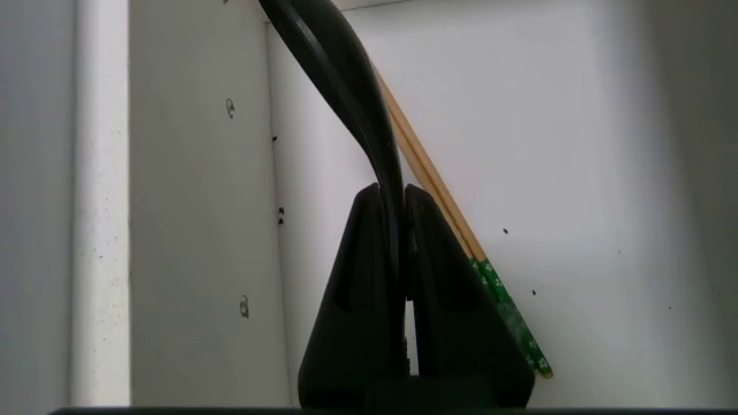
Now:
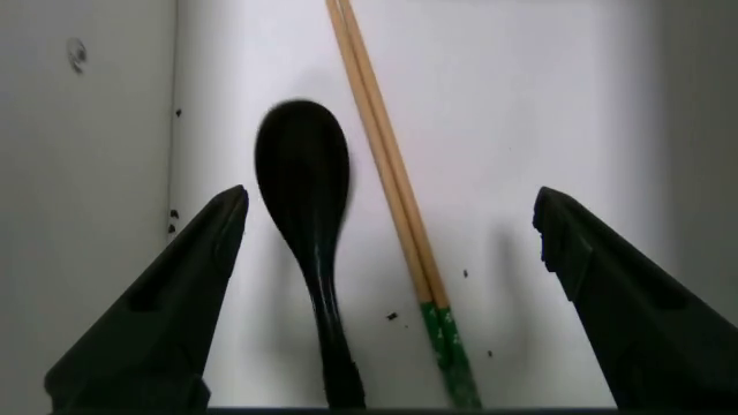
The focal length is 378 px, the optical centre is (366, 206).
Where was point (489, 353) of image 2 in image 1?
[533, 292]
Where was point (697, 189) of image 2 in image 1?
[699, 139]
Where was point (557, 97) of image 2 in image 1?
[563, 82]
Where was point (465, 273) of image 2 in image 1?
[505, 231]
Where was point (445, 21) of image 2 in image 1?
[463, 39]
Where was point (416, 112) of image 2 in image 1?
[449, 111]
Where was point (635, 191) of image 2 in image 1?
[642, 148]
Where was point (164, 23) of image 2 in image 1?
[262, 77]
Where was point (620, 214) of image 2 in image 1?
[631, 168]
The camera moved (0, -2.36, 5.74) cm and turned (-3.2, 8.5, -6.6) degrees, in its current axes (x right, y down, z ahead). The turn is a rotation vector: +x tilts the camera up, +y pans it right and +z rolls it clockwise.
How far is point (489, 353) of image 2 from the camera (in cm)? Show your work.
In image 1: (533, 292)
Lens distortion: small
With the camera's turn undone = (533, 292) rotated by (3.2, -8.5, 6.6) degrees = (459, 281)
Disparity in y = 281 - 353 = -72 px
Pixels from centre = 281 - 206 = 75 px
Depth = (focal length * move down - pixels from centre * move ahead) / disparity = (378 * (-2.36) - 75 * 5.74) / (-72) = (-892.08 - 430.5) / (-72) = -1322.58 / (-72) = 18.4 cm
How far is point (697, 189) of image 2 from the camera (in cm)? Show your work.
In image 1: (699, 139)
Lens distortion: small
With the camera's turn undone = (699, 139) rotated by (3.2, -8.5, 6.6) degrees = (618, 158)
Disparity in x = 618 - 697 = -79 px
Pixels from centre = 618 - 366 = 252 px
Depth = (focal length * move right - pixels from centre * move ahead) / disparity = (378 * 0 - 252 * 5.74) / (-79) = (0 - 1446.48) / (-79) = -1446.48 / (-79) = 18.3 cm
